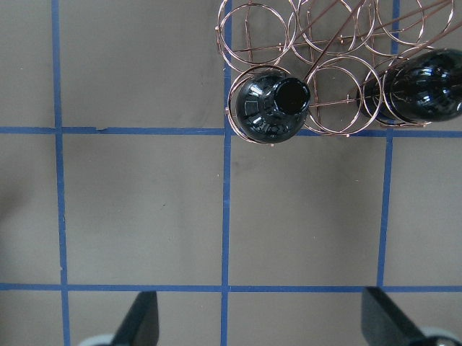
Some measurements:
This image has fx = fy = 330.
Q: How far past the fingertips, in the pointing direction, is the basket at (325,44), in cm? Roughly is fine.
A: About 33 cm along the axis.
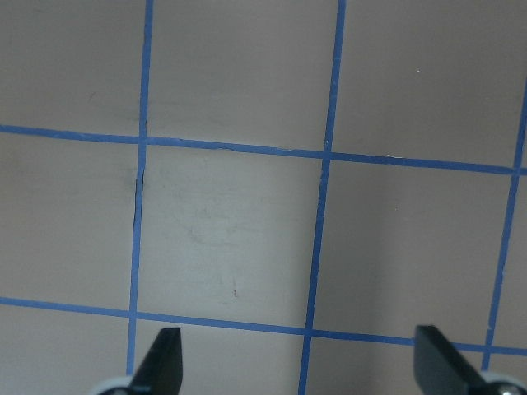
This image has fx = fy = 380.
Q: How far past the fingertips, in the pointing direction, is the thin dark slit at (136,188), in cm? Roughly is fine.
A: About 35 cm along the axis.
